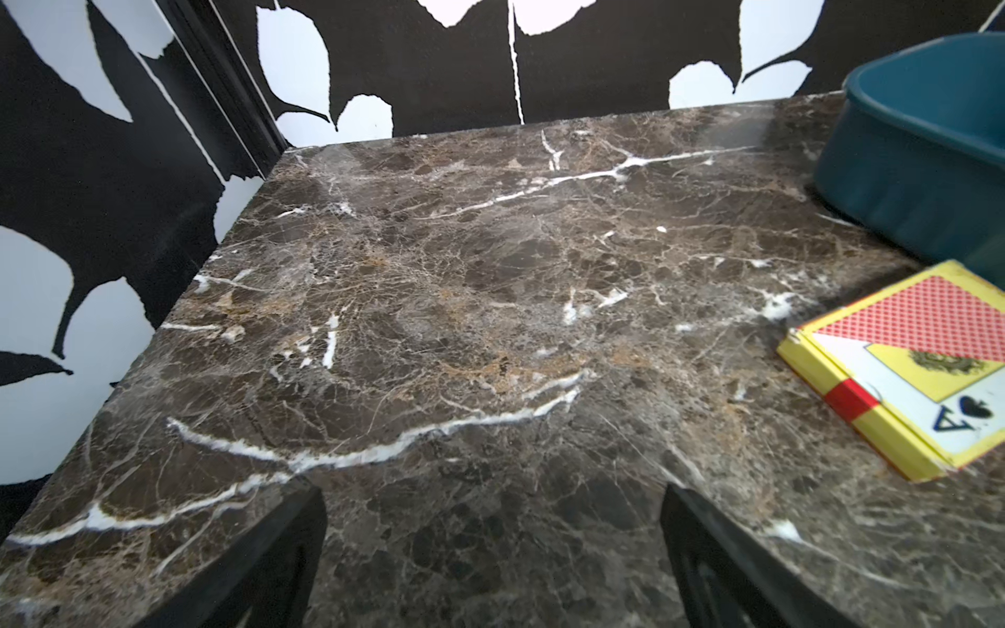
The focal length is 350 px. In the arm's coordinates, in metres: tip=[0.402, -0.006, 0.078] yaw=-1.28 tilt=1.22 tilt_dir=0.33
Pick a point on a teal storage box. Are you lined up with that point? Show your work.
Teal storage box: pixel (912, 158)
Going straight down, the gripper lands at: (511, 553)
Error right in the picture ≈ 0.222 m
Error up in the picture ≈ 0.152 m
Picture right, in the arm's axes = (cos(yaw), sin(yaw)) = (cos(-1.28), sin(-1.28)) = (0.287, -0.958)
Picture up, in the arm's axes = (-sin(yaw), cos(yaw)) = (0.958, 0.287)
Move = error right × picture right + error up × picture up = 0.222 × (0.287, -0.958) + 0.152 × (0.958, 0.287) = (0.209, -0.169) m
Target = tip + move = (0.402, -0.006) + (0.209, -0.169) = (0.611, -0.175) m
Length of the move = √(0.209² + (-0.169)²) = 0.269 m
Lined up (within 0.02 m)? 0.269 ≥ 0.02, so no
